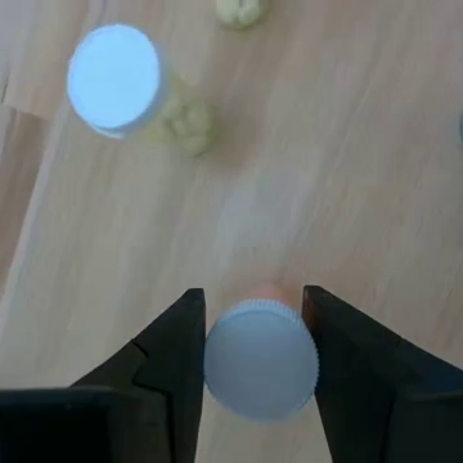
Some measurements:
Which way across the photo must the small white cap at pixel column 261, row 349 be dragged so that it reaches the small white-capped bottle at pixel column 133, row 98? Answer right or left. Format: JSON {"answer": "left"}
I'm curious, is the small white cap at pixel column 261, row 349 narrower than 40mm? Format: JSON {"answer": true}
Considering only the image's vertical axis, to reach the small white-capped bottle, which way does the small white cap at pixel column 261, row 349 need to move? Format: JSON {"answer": "up"}
